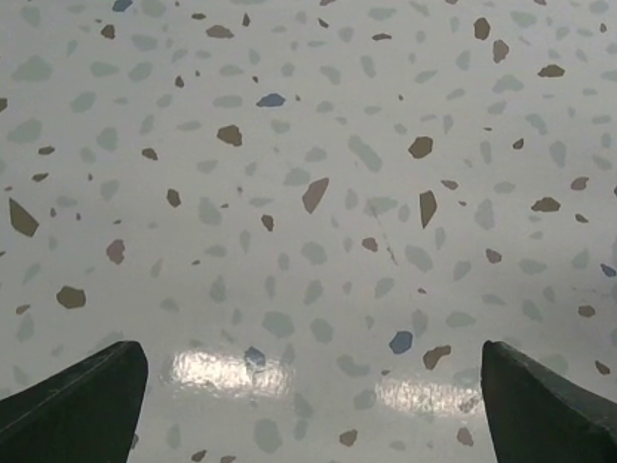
distant one of pixel <260, 171>, pixel <429, 350>: Pixel <260, 171>.
camera-to-pixel <71, 279> distance: 37.1 cm.
pixel <525, 245> z-depth: 36.3 cm.
pixel <404, 69> camera depth: 41.9 cm.
viewer distance to pixel <423, 61>: 42.0 cm.
range to pixel <405, 52>: 42.4 cm.
